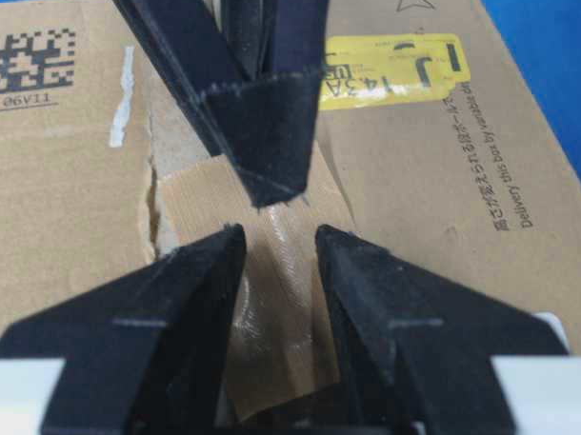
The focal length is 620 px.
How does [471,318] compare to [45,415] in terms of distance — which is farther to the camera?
[471,318]

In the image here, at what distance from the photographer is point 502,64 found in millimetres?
214

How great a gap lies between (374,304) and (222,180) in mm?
88

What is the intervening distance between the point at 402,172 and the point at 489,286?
4.3cm

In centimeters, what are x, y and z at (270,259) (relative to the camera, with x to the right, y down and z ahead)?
(-0.5, 1.1, 16.9)

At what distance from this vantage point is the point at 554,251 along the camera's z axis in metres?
0.171

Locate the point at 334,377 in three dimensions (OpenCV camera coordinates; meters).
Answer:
(0.011, 0.039, 0.150)

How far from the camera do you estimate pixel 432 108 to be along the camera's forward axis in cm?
20.2

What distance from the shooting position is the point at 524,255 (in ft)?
0.557

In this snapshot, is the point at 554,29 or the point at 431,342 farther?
the point at 554,29

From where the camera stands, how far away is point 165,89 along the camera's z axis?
0.205 metres

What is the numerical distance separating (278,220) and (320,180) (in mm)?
19

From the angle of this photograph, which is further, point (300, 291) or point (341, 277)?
point (300, 291)

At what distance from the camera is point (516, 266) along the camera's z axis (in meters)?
0.168

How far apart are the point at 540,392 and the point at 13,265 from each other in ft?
0.466

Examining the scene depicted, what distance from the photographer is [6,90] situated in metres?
0.208

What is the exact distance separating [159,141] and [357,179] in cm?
6.3

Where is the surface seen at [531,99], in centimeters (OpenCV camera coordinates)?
(7.9, -3.9, 20.5)

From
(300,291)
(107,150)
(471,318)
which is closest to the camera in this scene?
(471,318)

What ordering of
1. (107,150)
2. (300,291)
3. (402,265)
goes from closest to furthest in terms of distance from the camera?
(402,265) < (300,291) < (107,150)

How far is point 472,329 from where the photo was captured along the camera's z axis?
0.093 m

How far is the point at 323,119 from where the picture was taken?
0.199 metres

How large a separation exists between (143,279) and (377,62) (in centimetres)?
12.8
